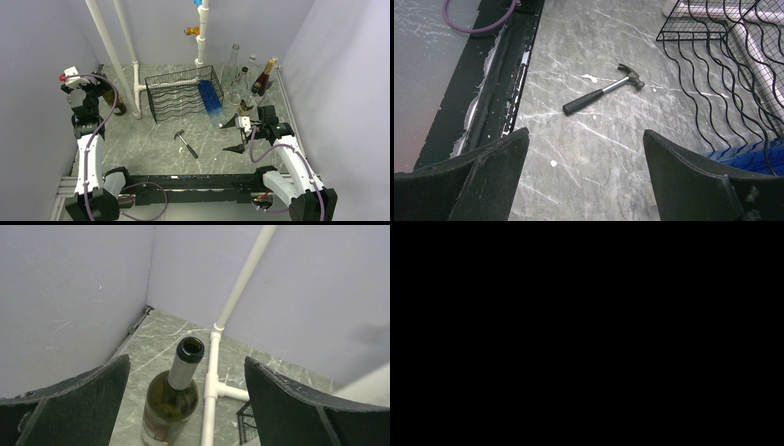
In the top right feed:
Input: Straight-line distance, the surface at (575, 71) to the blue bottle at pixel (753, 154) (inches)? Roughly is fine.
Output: about 12 inches
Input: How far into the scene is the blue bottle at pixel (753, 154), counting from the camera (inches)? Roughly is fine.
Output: about 11 inches
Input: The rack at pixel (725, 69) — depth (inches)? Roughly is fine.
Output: about 18 inches
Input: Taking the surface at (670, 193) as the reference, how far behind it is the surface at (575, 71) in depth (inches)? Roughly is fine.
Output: about 12 inches
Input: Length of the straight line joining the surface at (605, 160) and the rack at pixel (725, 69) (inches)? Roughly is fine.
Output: about 15 inches
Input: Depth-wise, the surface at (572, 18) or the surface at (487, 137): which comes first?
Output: the surface at (487, 137)
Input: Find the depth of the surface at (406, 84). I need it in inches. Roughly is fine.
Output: about 13 inches
